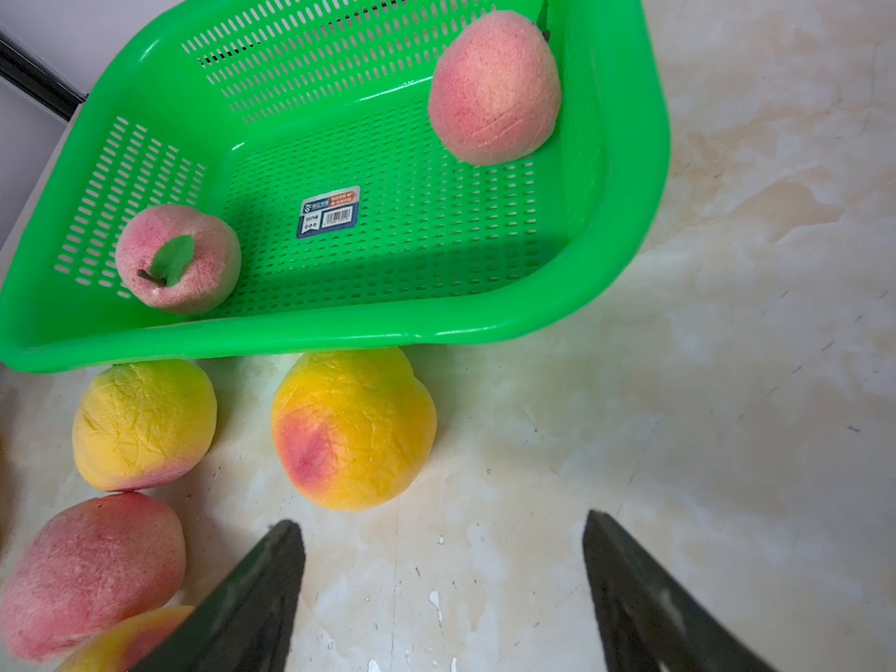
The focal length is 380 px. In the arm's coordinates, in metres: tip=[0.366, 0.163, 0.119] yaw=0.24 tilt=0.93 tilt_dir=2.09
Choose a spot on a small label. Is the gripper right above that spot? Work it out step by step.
Small label: at (329, 211)
Spot straight below the gripper: (518, 525)
Error right in the image ≈ -0.132 m
Error up in the image ≈ 0.205 m
Image right, in the arm's axes = (cos(yaw), sin(yaw)) = (cos(0.24), sin(0.24)) = (0.971, 0.238)
Image up, in the arm's axes = (-sin(yaw), cos(yaw)) = (-0.238, 0.971)
Move = error right × image right + error up × image up = -0.132 × (0.971, 0.238) + 0.205 × (-0.238, 0.971) = (-0.177, 0.168) m
Target = tip + move = (0.366, 0.163) + (-0.177, 0.168) = (0.189, 0.331) m
Length of the move = √((-0.177)² + 0.168²) = 0.244 m
Lined up (within 0.02 m)? 0.244 ≥ 0.02, so no
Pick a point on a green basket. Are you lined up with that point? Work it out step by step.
Green basket: at (258, 106)
Spot straight below the gripper: (518, 525)
Error right in the image ≈ -0.199 m
Error up in the image ≈ 0.309 m
Image right, in the arm's axes = (cos(yaw), sin(yaw)) = (cos(0.24), sin(0.24)) = (0.971, 0.238)
Image up, in the arm's axes = (-sin(yaw), cos(yaw)) = (-0.238, 0.971)
Move = error right × image right + error up × image up = -0.199 × (0.971, 0.238) + 0.309 × (-0.238, 0.971) = (-0.267, 0.253) m
Target = tip + move = (0.366, 0.163) + (-0.267, 0.253) = (0.099, 0.416) m
Length of the move = √((-0.267)² + 0.253²) = 0.368 m
Lined up (within 0.02 m)? 0.368 ≥ 0.02, so no
